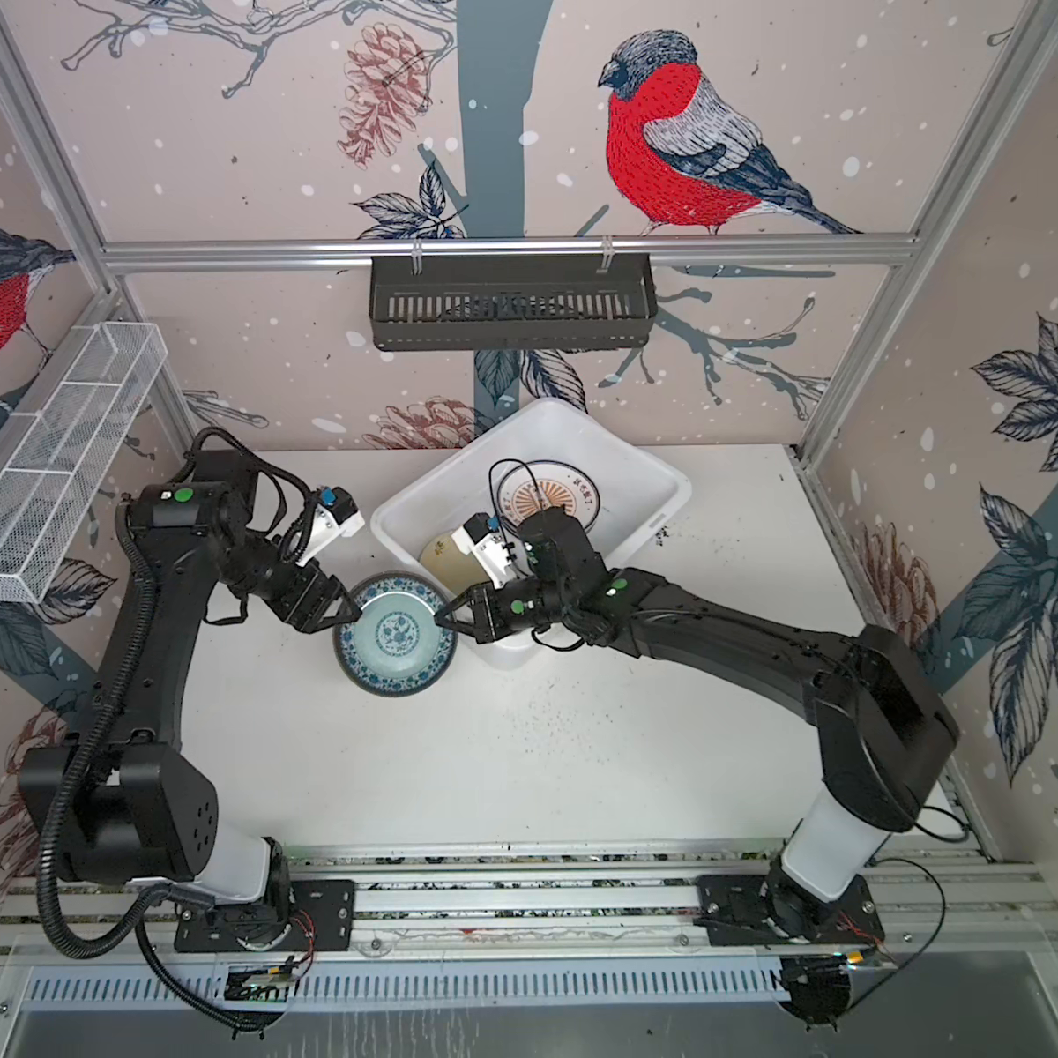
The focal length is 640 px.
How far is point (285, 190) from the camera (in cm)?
90.5
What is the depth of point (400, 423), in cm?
122.6
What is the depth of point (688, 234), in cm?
95.2
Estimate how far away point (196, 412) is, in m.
1.204
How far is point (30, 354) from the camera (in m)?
0.858
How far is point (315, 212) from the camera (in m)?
0.919
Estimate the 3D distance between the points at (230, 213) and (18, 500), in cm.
48.3
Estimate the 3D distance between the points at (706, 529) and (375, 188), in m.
0.770
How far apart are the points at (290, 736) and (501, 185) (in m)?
0.846
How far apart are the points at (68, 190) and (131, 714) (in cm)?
77.2
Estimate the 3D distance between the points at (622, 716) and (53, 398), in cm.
86.6
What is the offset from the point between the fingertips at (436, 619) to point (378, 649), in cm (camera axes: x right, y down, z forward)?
-7.1, 3.5, -1.1
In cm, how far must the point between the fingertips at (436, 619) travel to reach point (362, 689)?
12.2
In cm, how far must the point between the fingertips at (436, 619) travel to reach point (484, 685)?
19.2
